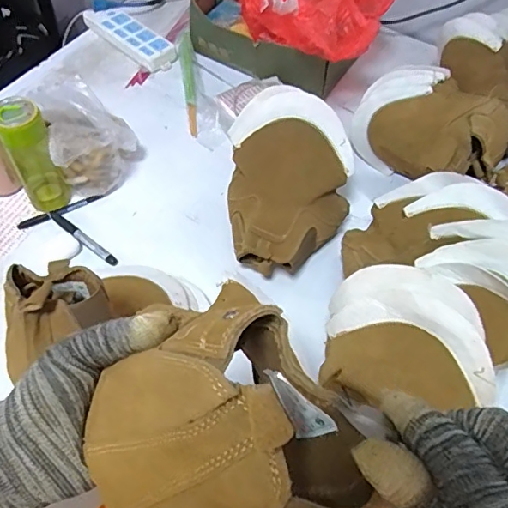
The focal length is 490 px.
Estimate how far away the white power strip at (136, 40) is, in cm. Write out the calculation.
Endpoints: (87, 10), (168, 65)
Real size: about 21.3 cm
Size in the image = sqrt((168 - 87)^2 + (65 - 10)^2) = 98 px
Distance = focal length * real size / size in the image = 490 * 21.3 / 98 = 106.5 cm
